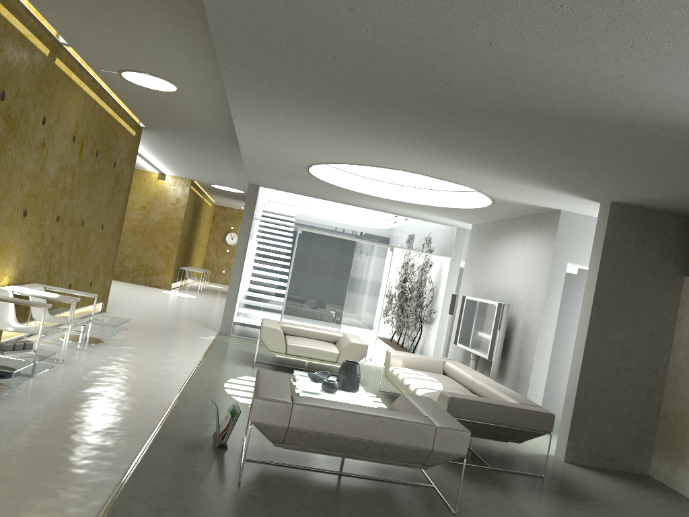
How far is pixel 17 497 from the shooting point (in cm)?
310

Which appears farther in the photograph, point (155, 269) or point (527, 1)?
point (155, 269)

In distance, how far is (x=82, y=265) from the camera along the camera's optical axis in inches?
342

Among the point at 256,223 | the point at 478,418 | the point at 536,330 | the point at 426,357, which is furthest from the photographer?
the point at 256,223

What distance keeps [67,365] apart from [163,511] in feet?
11.1

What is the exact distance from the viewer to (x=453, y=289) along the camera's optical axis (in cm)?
1111

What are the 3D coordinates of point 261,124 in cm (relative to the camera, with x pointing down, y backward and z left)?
(-127, -566, 79)

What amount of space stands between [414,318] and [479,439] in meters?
4.96

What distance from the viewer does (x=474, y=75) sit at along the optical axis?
3382mm

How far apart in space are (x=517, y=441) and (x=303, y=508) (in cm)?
262

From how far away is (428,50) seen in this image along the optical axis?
3.15 metres

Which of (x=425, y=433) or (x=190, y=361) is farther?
(x=190, y=361)

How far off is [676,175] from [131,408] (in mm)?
4808

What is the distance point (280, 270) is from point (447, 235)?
3.14 m

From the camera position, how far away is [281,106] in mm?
4857

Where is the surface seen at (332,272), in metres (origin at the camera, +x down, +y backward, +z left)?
(0.25, -10.77, 0.21)

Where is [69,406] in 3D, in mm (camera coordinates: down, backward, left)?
(1183, -4781, 2202)

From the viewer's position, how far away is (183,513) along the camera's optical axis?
3271mm

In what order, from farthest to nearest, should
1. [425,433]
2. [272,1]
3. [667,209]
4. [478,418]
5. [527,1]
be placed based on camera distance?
[667,209]
[478,418]
[425,433]
[272,1]
[527,1]

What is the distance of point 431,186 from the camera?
886 centimetres

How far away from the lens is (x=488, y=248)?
9286mm

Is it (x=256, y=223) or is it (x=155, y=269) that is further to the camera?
(x=155, y=269)

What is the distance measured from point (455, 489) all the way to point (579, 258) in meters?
3.75
